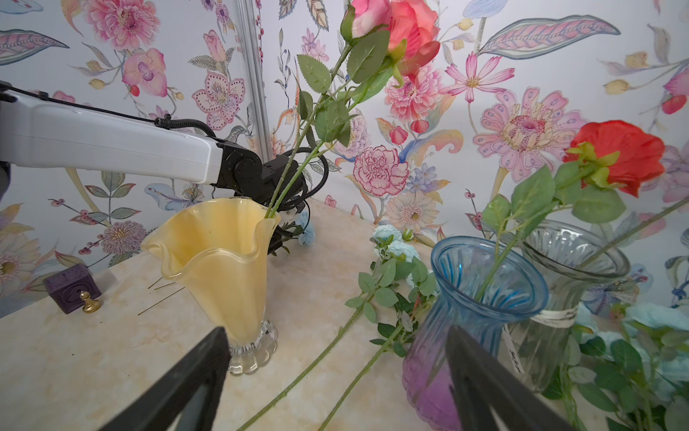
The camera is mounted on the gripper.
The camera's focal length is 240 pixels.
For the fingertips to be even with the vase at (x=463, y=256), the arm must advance 15.9 cm.
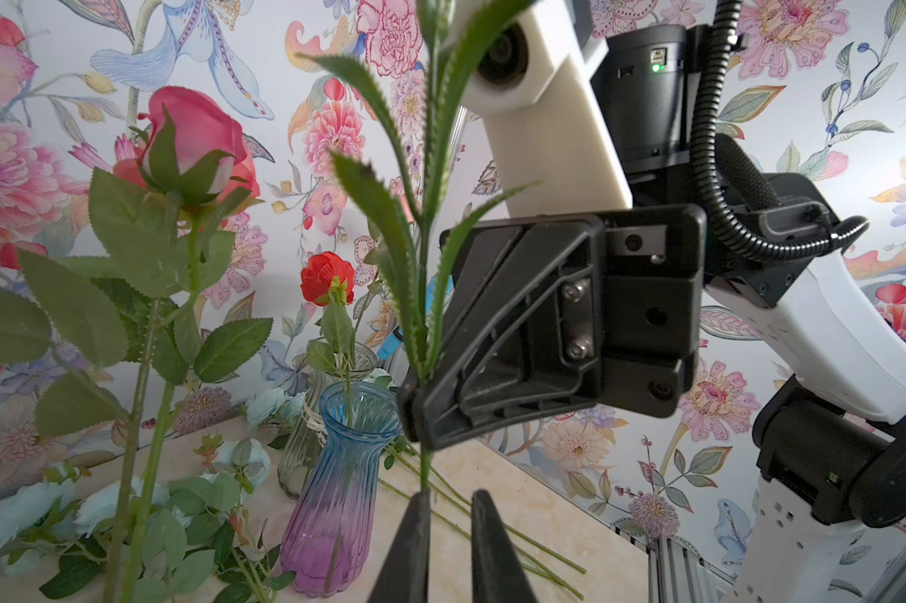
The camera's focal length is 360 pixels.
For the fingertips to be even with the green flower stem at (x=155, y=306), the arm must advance 10.4 cm.
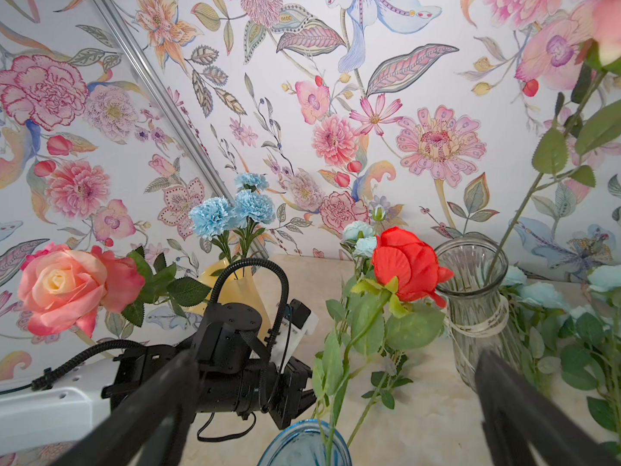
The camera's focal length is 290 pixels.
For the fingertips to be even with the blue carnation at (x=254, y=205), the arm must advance 35.3 cm.
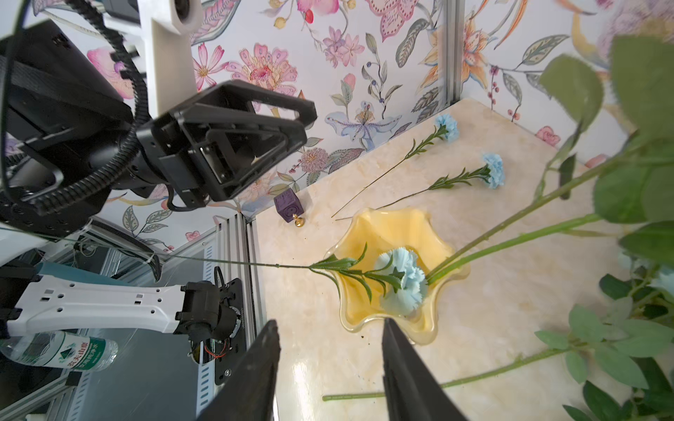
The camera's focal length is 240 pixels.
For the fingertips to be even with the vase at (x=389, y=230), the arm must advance 19.3 cm.
